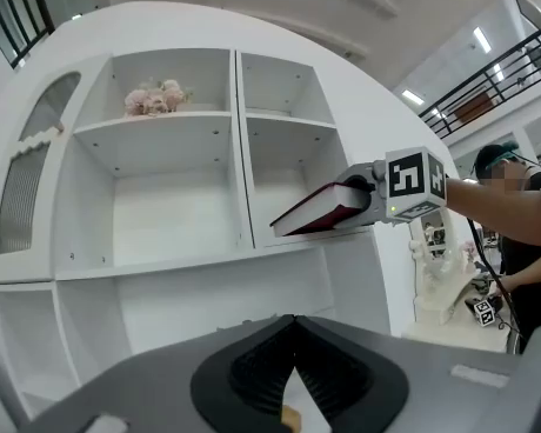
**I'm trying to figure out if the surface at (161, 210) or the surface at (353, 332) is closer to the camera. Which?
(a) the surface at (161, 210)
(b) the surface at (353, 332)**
(b) the surface at (353, 332)

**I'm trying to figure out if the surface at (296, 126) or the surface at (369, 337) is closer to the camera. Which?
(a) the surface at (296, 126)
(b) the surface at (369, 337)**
(b) the surface at (369, 337)

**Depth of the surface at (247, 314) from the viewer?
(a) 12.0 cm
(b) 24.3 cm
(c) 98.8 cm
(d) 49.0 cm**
(d) 49.0 cm

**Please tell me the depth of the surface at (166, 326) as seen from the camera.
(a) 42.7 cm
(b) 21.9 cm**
(a) 42.7 cm

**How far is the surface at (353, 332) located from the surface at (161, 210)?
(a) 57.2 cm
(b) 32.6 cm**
(a) 57.2 cm

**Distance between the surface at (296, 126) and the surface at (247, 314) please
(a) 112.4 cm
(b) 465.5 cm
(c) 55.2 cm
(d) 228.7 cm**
(c) 55.2 cm

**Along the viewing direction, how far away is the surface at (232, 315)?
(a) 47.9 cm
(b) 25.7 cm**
(a) 47.9 cm

